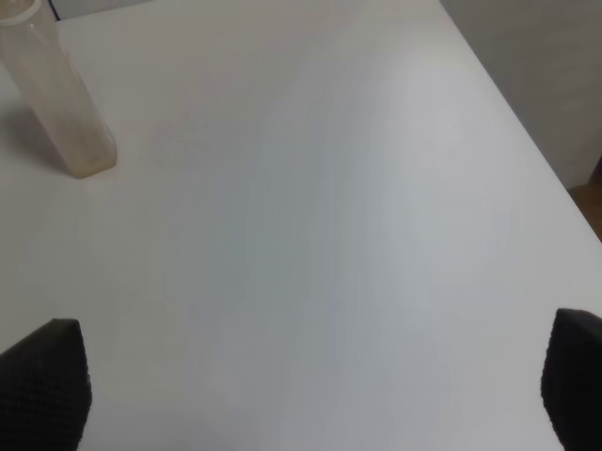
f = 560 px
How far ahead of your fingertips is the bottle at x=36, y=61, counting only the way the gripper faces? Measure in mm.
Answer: 320 millimetres
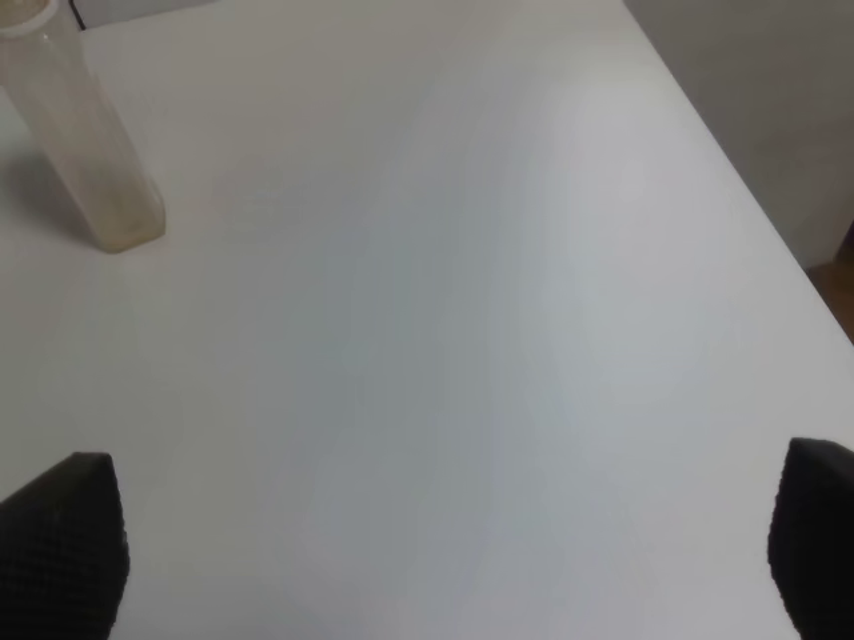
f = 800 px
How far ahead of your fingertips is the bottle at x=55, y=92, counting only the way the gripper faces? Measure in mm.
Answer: 322 millimetres
